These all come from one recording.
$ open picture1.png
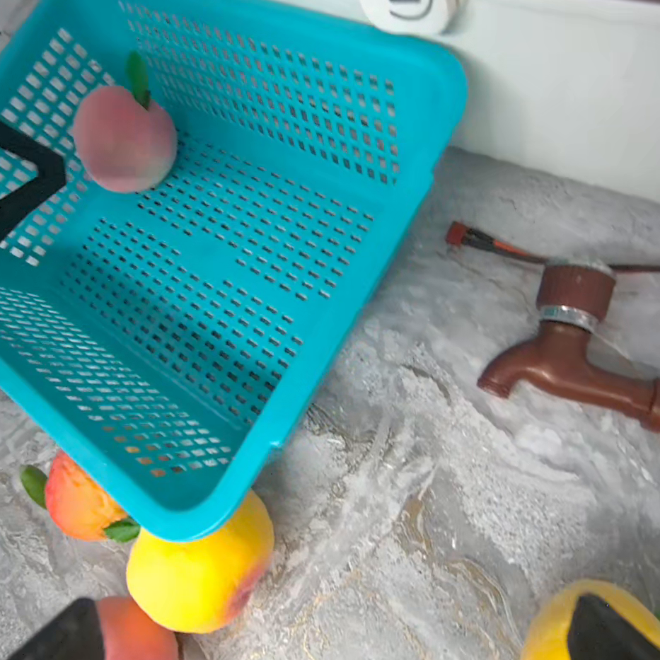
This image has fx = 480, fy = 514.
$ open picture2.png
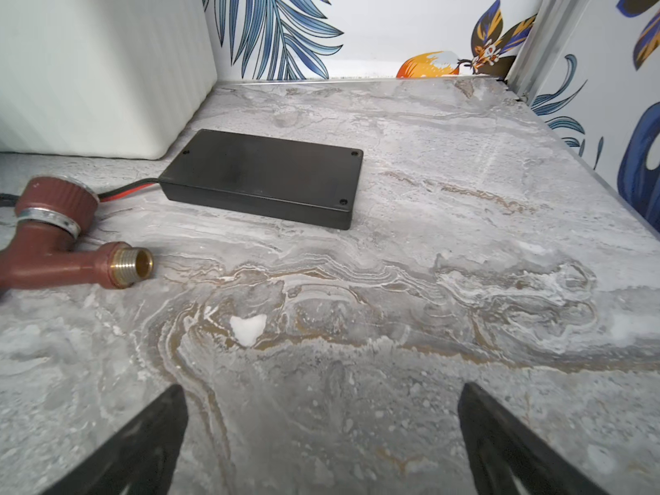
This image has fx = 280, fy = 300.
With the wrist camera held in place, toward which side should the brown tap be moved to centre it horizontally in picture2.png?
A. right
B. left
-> A
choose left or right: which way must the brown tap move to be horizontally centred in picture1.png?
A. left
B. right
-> A
